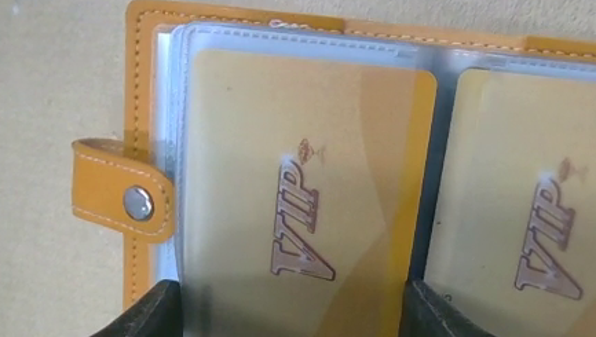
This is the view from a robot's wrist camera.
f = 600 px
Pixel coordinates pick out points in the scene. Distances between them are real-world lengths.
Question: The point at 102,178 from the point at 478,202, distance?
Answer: 9.3 cm

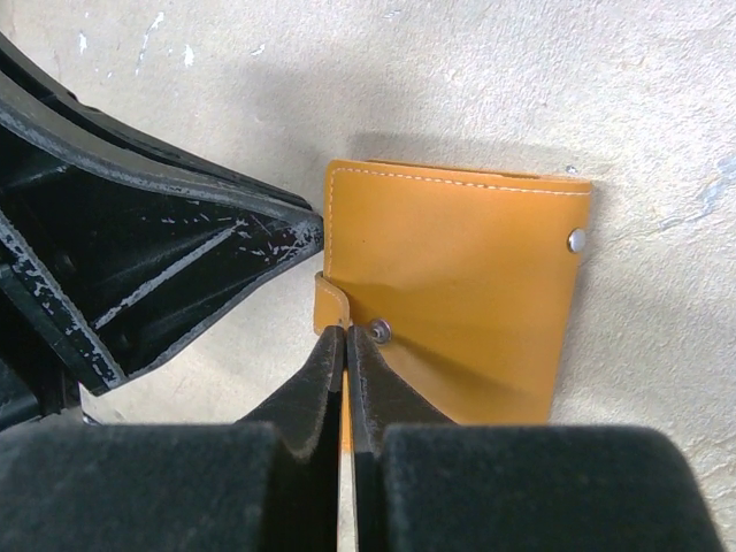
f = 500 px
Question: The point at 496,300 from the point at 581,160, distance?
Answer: 4.5 cm

